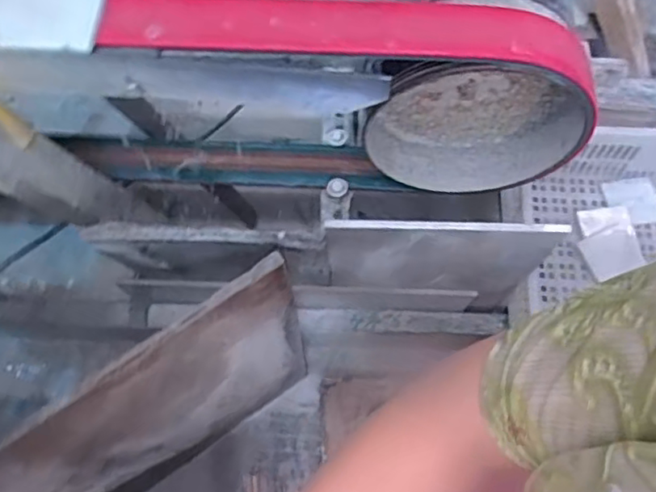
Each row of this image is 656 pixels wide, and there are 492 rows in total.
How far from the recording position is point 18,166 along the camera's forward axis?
0.674 metres

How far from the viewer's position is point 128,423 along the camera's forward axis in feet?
2.522

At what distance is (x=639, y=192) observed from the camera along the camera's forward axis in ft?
3.880

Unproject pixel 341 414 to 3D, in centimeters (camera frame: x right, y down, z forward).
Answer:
(2.7, 34.0, 118.3)

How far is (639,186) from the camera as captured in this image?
1186mm

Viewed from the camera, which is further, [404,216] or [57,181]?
[404,216]

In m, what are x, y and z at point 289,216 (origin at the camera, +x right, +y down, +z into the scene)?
(-0.086, -0.067, 1.328)

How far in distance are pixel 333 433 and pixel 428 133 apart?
632 millimetres

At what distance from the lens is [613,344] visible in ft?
0.726

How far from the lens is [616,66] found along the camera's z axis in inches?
39.25

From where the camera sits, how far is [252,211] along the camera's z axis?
130.7cm

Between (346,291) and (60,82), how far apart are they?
0.544 m

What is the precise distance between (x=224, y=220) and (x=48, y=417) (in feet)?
2.342

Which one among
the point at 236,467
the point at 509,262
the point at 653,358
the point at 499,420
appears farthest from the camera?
the point at 236,467

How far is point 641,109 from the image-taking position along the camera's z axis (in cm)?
114.8

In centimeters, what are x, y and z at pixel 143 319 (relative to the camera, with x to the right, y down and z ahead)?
(-34.1, 13.6, 109.4)

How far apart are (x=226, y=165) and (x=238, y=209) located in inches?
16.52

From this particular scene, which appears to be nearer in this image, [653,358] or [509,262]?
[653,358]

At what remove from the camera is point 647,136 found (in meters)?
1.087

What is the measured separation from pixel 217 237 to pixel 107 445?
338 mm

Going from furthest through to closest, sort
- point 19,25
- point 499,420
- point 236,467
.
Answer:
point 236,467, point 19,25, point 499,420

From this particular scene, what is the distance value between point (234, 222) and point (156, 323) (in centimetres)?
30.2

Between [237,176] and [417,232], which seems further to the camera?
[237,176]
